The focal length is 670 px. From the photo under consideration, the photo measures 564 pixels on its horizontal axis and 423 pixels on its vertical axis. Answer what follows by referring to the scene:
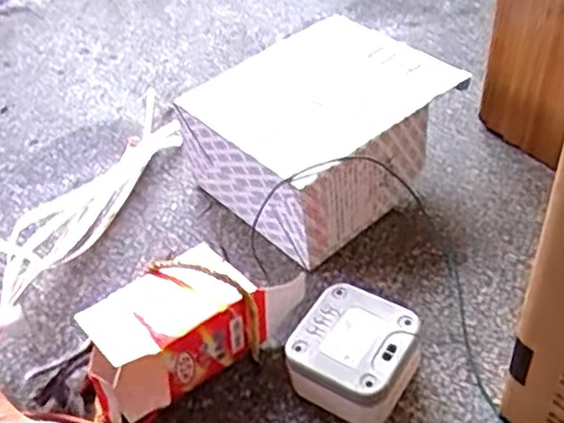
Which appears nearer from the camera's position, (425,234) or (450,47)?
(425,234)

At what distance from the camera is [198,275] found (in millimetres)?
431

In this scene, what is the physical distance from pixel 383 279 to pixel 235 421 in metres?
0.155

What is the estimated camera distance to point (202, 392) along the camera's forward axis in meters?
0.455

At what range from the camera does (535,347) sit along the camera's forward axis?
34.9 cm

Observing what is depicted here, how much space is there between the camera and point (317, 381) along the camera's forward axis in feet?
1.349

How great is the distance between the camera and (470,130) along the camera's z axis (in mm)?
621

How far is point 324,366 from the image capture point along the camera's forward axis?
40.9 cm

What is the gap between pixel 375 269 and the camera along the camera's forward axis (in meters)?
0.517

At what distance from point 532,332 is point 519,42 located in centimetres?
29.8

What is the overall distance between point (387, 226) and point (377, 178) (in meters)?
0.052

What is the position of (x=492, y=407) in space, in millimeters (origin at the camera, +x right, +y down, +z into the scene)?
(136, 127, 425)

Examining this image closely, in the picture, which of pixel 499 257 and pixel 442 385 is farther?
pixel 499 257

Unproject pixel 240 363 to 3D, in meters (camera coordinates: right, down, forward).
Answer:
(-0.028, 0.105, 0.465)

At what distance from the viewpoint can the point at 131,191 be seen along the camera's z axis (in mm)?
605

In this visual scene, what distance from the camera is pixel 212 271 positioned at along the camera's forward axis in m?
0.431

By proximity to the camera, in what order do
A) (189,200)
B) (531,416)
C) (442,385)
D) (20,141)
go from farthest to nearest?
(20,141) → (189,200) → (442,385) → (531,416)

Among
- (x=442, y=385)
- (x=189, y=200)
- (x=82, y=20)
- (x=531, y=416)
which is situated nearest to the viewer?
(x=531, y=416)

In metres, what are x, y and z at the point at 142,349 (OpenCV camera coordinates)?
(-0.083, 0.082, 0.402)

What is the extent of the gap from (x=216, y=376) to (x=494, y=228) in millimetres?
249

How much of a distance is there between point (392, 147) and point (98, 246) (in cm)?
25.5

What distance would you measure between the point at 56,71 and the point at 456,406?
1.852 feet

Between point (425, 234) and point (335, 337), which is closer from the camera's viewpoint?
point (335, 337)
